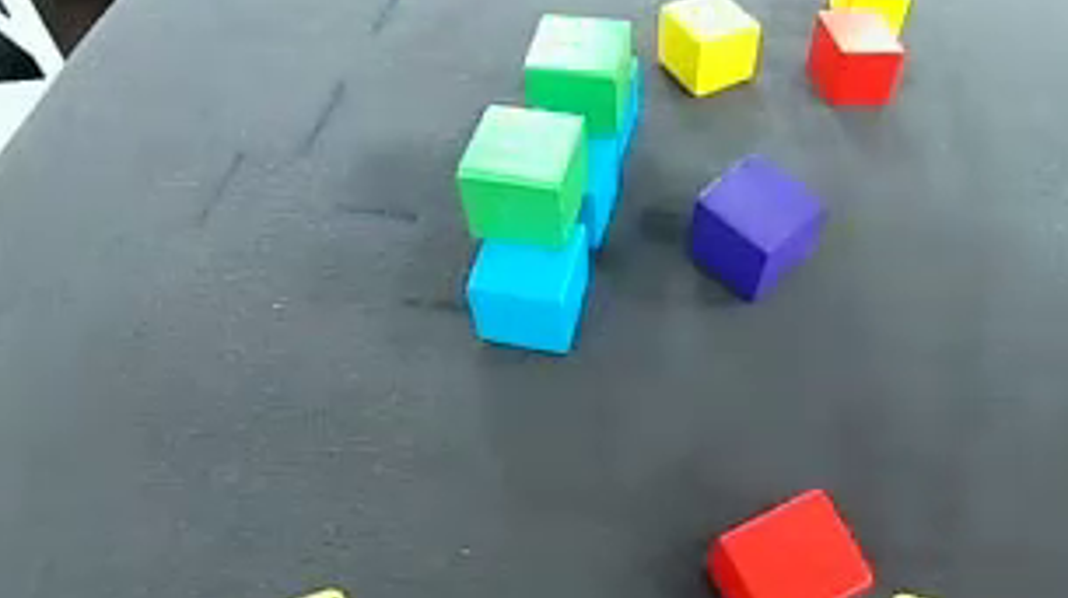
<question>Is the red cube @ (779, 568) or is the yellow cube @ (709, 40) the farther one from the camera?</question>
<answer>The yellow cube</answer>
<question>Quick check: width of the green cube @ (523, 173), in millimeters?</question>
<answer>34 millimeters</answer>
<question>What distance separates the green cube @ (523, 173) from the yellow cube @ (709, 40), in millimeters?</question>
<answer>122 millimeters</answer>
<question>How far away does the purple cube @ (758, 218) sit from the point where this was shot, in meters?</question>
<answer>0.227 meters</answer>
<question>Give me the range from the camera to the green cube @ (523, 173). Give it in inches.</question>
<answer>7.8 inches</answer>
